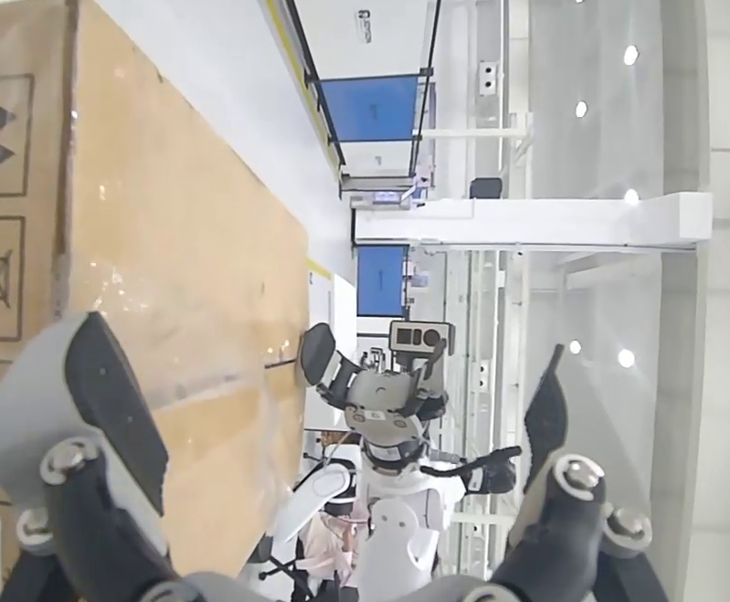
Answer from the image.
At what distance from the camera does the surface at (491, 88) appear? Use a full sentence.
In this image, the depth of the surface at (491, 88) is roughly 5.70m.
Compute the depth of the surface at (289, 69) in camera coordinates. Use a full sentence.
The distance between the camera and the surface at (289, 69) comes out to 3.33m.
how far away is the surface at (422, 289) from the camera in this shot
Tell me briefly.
From the lens, the surface at (422, 289) is about 6.64m away.
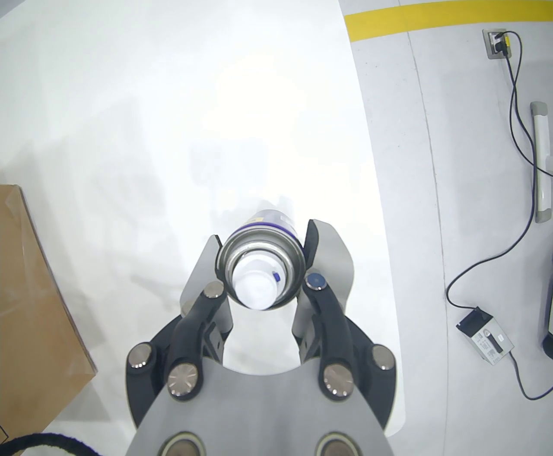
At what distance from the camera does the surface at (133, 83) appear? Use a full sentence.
In this image, the depth of the surface at (133, 83) is roughly 0.18m.
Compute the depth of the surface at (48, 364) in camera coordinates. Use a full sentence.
The distance between the camera and the surface at (48, 364) comes out to 0.19m.
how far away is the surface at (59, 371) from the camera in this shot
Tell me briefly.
From the lens, the surface at (59, 371) is about 0.20m away.
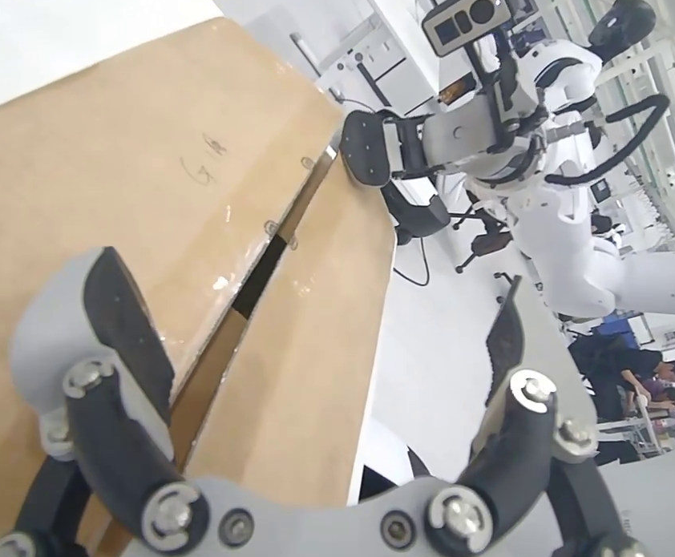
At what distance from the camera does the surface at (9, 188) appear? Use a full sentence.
In this image, the depth of the surface at (9, 188) is roughly 0.12m.
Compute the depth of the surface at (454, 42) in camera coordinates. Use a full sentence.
The distance between the camera and the surface at (454, 42) comes out to 0.29m.
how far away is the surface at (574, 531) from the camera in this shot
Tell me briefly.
From the lens, the surface at (574, 531) is about 0.07m away.
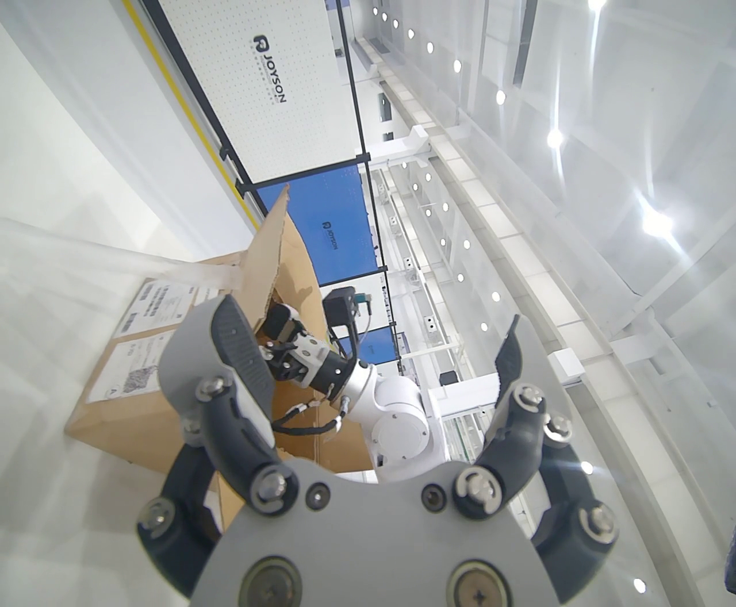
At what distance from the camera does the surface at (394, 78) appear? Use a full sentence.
In this image, the depth of the surface at (394, 78) is roughly 7.46m.
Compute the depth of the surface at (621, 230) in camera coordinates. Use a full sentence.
The distance between the camera and the surface at (621, 230) comes out to 3.66m.
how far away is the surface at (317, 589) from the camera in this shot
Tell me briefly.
From the lens, the surface at (317, 589) is about 0.05m away.
